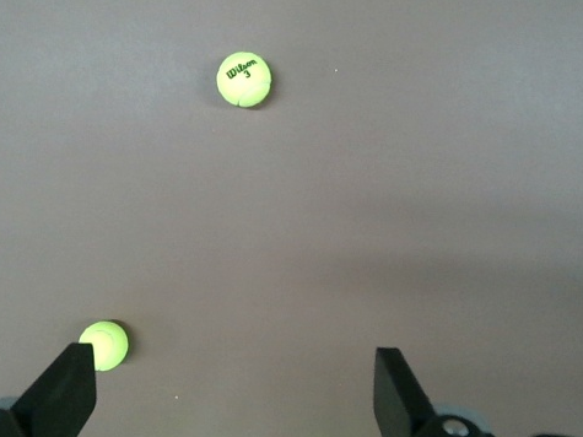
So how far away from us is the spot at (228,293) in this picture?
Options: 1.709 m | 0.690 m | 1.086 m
0.690 m
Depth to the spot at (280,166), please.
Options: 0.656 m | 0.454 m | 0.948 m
0.656 m
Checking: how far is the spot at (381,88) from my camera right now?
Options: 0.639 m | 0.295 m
0.639 m
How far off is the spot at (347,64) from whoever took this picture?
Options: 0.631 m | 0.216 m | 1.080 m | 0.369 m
0.631 m
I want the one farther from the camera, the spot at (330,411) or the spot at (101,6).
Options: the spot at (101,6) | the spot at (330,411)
the spot at (330,411)
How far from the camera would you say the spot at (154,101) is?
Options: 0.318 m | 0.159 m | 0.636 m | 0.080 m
0.636 m
